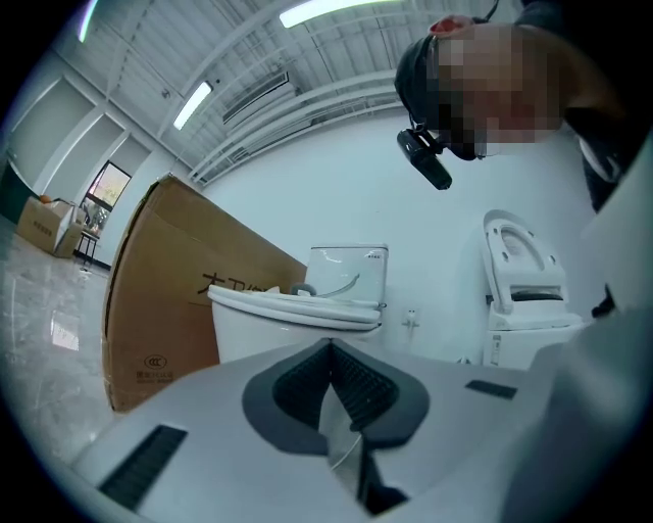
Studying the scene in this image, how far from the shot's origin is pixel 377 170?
1035 millimetres

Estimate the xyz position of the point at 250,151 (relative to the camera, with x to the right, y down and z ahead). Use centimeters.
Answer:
(-127.1, -182.5, 204.7)

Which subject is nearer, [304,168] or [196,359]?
[196,359]

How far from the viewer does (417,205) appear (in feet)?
2.687

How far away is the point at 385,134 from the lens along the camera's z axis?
3.816 ft

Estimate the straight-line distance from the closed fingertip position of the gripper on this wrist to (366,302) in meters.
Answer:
0.426

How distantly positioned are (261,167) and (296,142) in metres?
0.579

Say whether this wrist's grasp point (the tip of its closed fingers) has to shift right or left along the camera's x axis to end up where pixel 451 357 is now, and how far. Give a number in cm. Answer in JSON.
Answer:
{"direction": "right", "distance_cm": 54.2}

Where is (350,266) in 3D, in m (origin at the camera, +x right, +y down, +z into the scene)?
(0.091, 0.013, 0.622)

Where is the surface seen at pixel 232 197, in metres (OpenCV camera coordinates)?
(-1.338, -0.912, 1.855)

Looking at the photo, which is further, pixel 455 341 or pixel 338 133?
pixel 338 133

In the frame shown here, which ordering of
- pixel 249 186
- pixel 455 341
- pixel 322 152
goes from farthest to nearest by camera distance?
pixel 249 186 → pixel 322 152 → pixel 455 341

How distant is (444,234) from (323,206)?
80.2 cm

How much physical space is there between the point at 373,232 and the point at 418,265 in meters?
0.312

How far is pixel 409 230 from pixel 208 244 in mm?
911

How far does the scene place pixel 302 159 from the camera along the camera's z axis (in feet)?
4.842

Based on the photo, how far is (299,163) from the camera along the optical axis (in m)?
1.462

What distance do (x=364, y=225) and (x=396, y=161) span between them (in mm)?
622

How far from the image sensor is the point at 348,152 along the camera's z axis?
123.4 cm

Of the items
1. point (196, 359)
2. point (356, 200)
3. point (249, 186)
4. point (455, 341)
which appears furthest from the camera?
point (249, 186)

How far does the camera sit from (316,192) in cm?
118.2

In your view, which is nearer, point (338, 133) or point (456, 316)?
point (456, 316)

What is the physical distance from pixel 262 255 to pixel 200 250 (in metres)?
0.240

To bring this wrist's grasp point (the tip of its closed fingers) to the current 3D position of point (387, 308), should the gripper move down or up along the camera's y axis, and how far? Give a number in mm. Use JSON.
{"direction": "down", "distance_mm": 171}

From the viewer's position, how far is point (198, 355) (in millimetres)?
332

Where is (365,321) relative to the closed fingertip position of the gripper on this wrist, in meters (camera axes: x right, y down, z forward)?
(0.053, 0.041, 0.128)

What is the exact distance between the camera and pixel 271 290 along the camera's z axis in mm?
555
